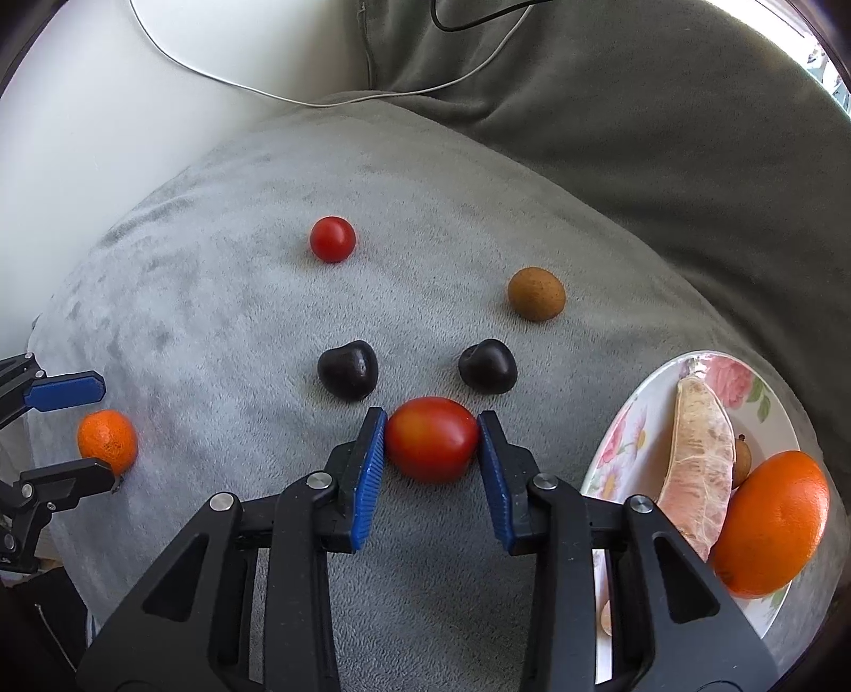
(1) Suppose the frame gets spun around a half turn. Would the small brown fruit at <536, 294> then be to the right or left of the small red cherry tomato at <332, 234>?
Solution: left
(2) To keep a tool well away from the small brown fruit at <536, 294>, on which side of the small red cherry tomato at <332, 234> should it wait, left or right in the image?
Solution: left
